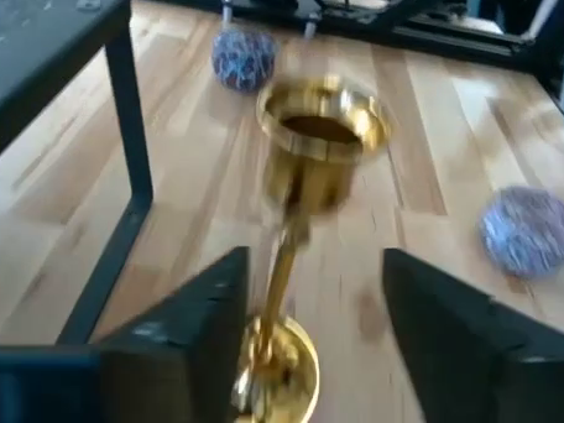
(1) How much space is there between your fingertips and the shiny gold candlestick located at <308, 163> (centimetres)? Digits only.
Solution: 3.3
